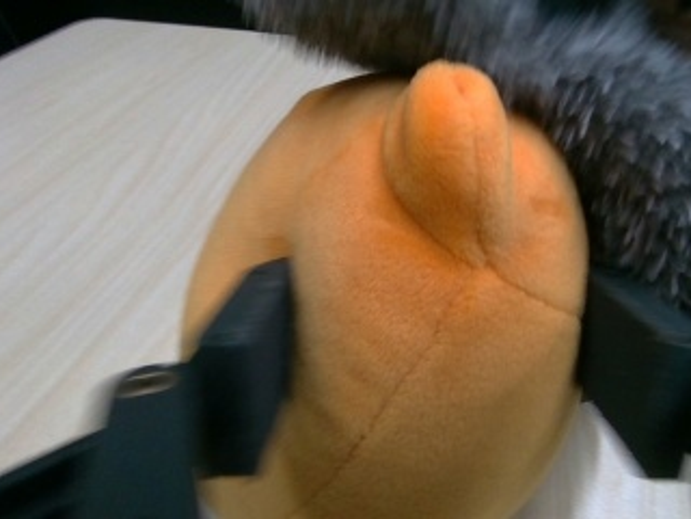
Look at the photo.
- Where along the depth axis is the plush @ [417, 357], counting from the camera?
A: 2 inches
B: 3 inches
C: 5 inches
D: 1 inch
- B
- What's the z-distance of the small nub @ [450, 152] from the camera, in inches? No need to be exact.
- 3 inches
- Please compute the straight-line distance between the plush @ [417, 357] and the point at [195, 85].
A: 15 inches
B: 54 inches
C: 29 inches
D: 8 inches
- A
- checking depth order, the point at [35, 182] or the point at [249, 375] nearer the camera?
A: the point at [249, 375]
B: the point at [35, 182]
- A
- Give the depth of the point at [31, 323] relative to the camera.
A: 9 inches
B: 6 inches
- A
